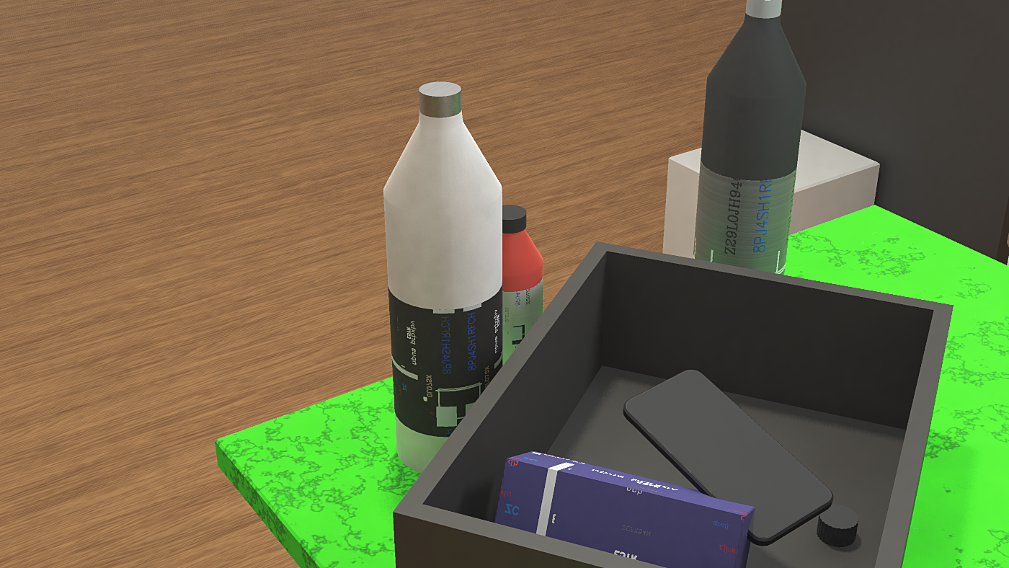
The estimated depth of the bottle at (442, 276) from the camera is 0.94 m.
The cap at (837, 526) appears at a camera distance of 0.95 m.
The distance from the camera to the spot at pixel (85, 450) exceeds that to the spot at pixel (679, 558) by 1.27 m.
Looking through the camera, the phone at (728, 454) is about 0.90 m away.
